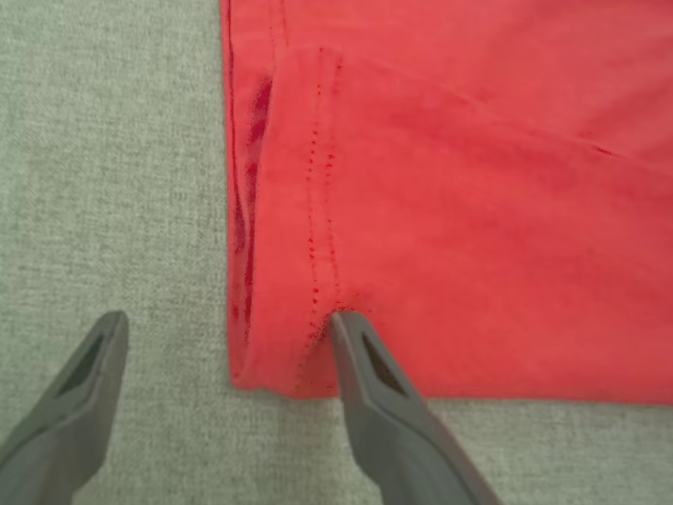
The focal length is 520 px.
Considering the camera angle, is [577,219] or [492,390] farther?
[577,219]

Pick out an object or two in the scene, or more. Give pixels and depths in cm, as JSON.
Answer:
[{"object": "garment", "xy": [552, 174], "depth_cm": 16.5}]

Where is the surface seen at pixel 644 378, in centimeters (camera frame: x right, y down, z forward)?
(7.5, 3.2, 14.4)

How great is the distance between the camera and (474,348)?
0.128m

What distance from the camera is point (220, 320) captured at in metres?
0.109

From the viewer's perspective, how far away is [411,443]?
0.076 metres

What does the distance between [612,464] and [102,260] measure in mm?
125

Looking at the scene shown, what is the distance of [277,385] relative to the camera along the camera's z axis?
0.106m

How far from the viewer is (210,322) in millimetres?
107

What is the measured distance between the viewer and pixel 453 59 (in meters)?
0.183

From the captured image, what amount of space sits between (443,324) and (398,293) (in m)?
0.013

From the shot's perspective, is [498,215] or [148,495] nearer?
[148,495]

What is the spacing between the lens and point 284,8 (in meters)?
0.169

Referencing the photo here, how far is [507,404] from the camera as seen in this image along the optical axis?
0.427 feet

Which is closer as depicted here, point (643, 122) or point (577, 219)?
point (577, 219)

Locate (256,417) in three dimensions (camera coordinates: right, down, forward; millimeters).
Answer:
(-16, 34, 103)

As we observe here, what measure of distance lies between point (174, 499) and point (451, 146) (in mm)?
117

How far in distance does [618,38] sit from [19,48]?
0.220m
